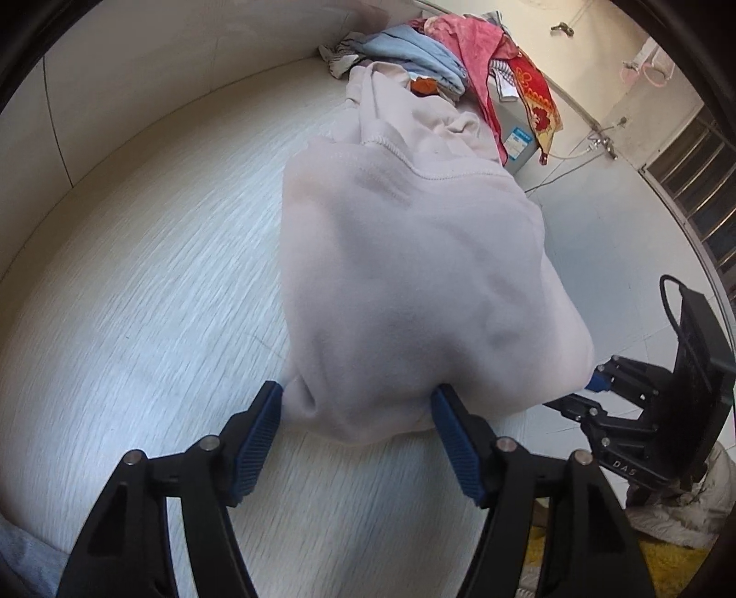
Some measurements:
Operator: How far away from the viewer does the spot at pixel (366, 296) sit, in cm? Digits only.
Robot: 11.2
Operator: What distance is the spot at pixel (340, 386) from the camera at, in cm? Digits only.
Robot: 11.2
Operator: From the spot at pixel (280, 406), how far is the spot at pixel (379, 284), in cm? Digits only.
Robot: 6.8
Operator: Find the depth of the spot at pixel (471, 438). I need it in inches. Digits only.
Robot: 3.2
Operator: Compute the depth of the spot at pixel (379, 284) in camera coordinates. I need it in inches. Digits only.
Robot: 4.4
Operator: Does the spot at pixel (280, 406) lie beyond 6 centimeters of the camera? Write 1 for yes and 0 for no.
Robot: 1
